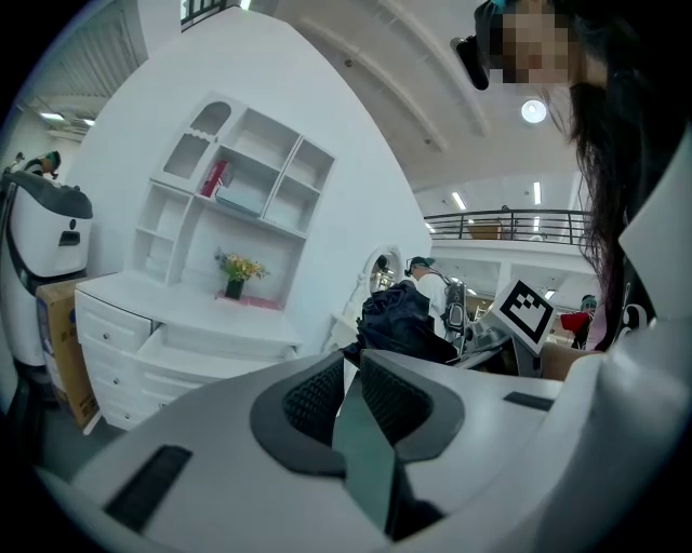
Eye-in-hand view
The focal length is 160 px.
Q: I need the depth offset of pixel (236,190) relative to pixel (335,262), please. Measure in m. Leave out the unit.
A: -0.523
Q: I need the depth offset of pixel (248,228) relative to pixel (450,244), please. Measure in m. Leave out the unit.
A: -3.000
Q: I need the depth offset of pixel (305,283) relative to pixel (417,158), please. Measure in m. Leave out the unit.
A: -3.169
